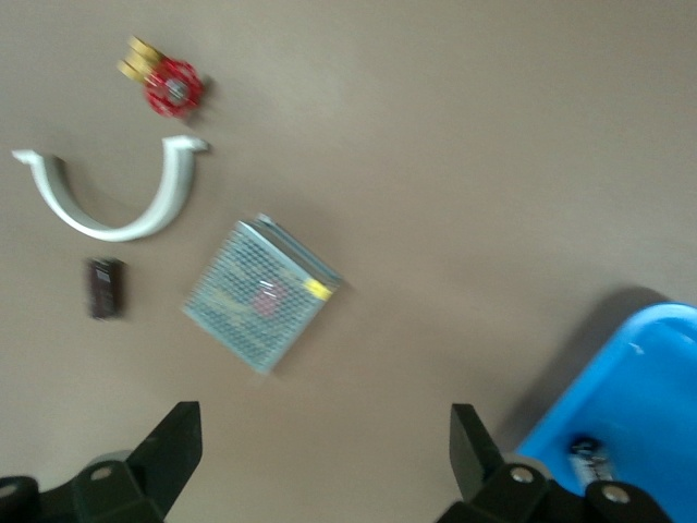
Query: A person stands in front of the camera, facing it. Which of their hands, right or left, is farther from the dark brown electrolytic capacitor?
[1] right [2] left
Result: [2] left
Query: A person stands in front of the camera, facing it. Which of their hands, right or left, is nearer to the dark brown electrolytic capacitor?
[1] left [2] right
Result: [2] right
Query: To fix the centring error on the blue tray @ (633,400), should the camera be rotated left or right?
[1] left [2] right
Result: [2] right
